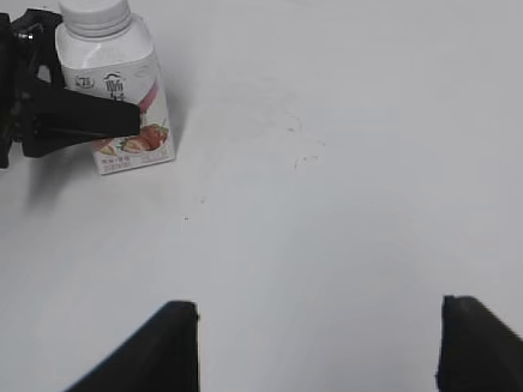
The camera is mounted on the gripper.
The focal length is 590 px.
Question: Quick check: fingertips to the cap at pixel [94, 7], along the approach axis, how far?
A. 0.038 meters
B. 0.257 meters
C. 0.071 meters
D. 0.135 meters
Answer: B

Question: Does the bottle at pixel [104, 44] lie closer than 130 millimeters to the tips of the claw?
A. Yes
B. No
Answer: B

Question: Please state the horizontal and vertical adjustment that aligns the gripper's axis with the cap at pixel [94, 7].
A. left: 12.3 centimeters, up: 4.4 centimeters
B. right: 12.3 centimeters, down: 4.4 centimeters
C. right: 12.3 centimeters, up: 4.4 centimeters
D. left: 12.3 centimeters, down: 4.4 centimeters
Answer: A

